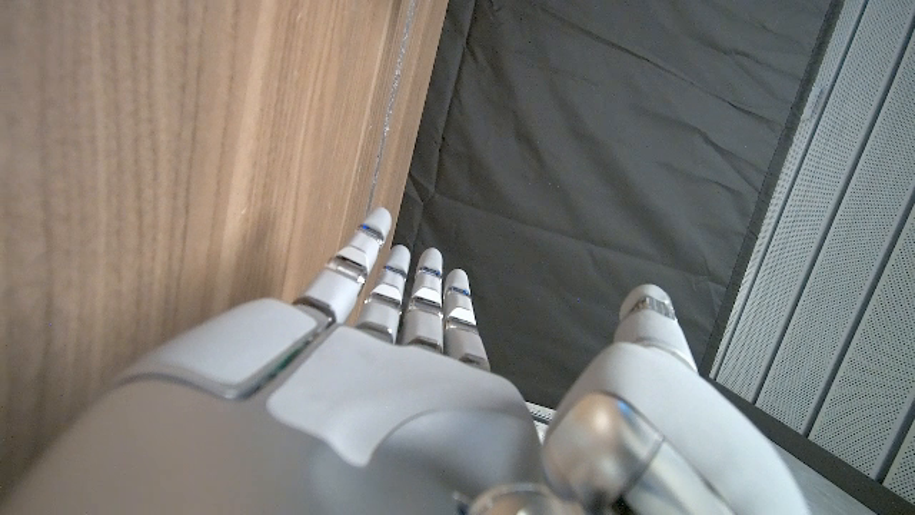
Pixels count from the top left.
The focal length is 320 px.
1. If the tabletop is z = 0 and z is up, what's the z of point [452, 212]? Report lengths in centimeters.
10.6
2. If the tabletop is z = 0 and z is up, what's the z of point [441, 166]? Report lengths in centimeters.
6.1
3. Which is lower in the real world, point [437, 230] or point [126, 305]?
point [126, 305]
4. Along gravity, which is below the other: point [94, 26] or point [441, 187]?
point [94, 26]
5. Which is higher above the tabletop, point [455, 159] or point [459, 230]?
point [459, 230]
